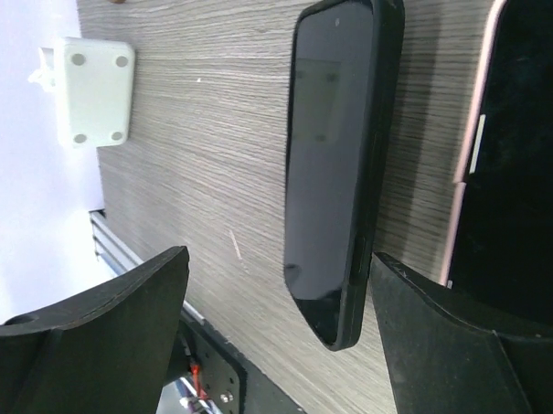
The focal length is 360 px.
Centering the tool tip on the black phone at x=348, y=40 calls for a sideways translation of 2.7 centimetres right.
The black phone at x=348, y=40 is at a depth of 13.6 centimetres.
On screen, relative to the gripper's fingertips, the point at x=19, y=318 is lower.
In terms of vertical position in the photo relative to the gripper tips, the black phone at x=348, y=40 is further up.
